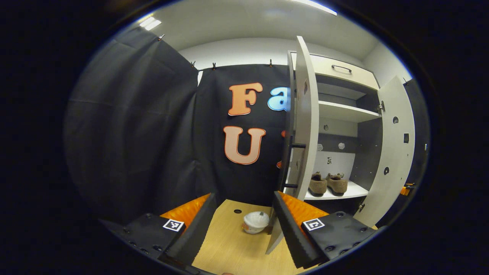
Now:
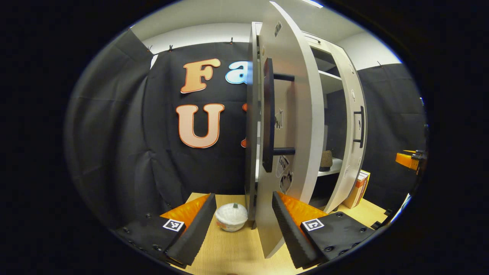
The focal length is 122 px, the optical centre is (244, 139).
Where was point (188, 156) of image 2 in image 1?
[229, 169]
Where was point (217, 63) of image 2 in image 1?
[260, 88]
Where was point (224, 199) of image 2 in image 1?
[253, 208]
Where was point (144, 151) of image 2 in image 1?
[191, 160]
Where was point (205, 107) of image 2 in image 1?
[249, 131]
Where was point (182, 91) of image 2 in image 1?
[229, 113]
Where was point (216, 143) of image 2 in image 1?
[255, 161]
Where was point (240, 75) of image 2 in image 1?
[281, 102]
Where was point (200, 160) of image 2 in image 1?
[239, 174]
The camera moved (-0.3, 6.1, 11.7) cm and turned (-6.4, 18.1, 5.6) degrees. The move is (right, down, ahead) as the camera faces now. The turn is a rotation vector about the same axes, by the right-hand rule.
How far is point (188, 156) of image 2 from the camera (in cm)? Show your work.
Same point in image 1: (229, 169)
Lens distortion: small
Corrected for the turn = (229, 169) rotated by (6.4, -18.1, -5.6) degrees = (190, 160)
Parallax in y = 160 - 156 = 4 px, too small to triangulate
Depth by eye ≈ 74.9 cm
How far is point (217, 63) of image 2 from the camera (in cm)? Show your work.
Same point in image 1: (260, 88)
Lens distortion: too large to triangulate
Depth by eye ≈ 67.4 cm
